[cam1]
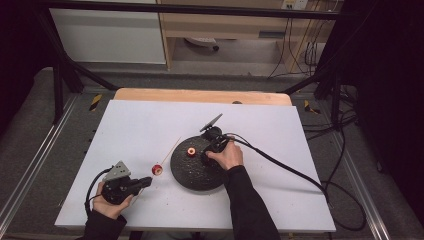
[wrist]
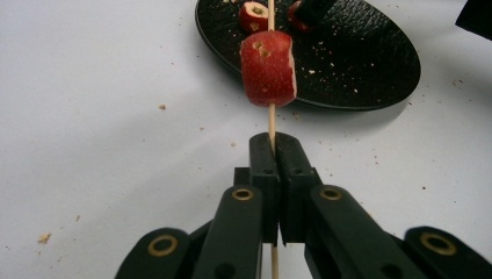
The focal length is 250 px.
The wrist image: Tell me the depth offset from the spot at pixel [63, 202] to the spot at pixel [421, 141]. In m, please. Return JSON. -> {"estimate_m": 0.071}
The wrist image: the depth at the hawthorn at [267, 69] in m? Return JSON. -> {"estimate_m": 0.088}
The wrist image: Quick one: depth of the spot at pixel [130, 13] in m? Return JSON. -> {"estimate_m": 0.234}
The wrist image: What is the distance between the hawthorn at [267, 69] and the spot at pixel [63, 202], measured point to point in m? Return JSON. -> {"estimate_m": 0.123}
